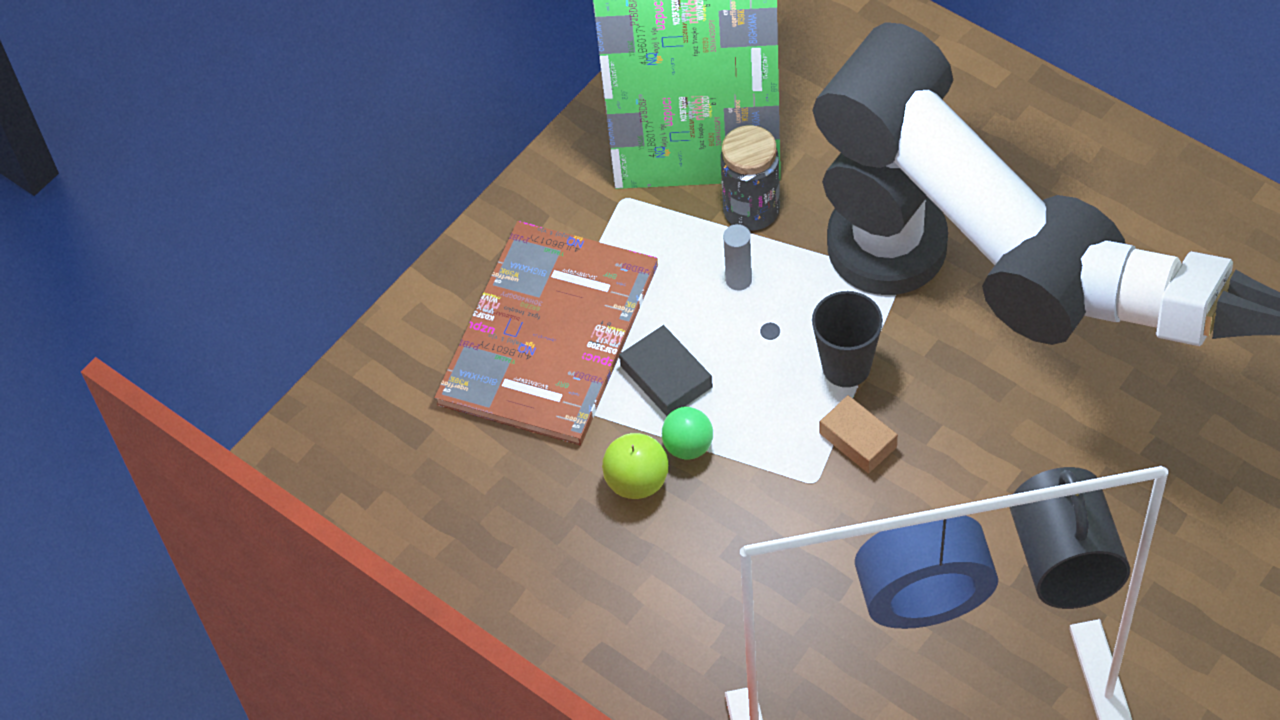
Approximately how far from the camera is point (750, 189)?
8.419 feet

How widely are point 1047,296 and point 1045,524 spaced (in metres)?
0.352

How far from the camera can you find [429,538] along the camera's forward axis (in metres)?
2.455

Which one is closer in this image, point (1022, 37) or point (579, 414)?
point (579, 414)

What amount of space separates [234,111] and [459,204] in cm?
42.0

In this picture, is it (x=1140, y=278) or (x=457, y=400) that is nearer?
(x=1140, y=278)

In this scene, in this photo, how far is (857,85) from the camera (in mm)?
2349

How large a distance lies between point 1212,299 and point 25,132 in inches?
81.06

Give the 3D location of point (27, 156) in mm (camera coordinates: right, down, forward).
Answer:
(-941, -313, 3685)

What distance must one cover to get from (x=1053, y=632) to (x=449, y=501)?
0.627 m

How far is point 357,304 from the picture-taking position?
141.91 inches

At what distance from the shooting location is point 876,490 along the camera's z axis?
2452 millimetres

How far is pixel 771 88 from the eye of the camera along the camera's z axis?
2.535 metres

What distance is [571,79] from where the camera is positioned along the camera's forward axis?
3813 mm

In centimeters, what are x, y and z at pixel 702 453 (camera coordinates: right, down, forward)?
(6.4, 9.6, 246.3)

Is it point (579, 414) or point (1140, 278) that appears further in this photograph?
point (579, 414)

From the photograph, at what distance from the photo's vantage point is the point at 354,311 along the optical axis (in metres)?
3.598
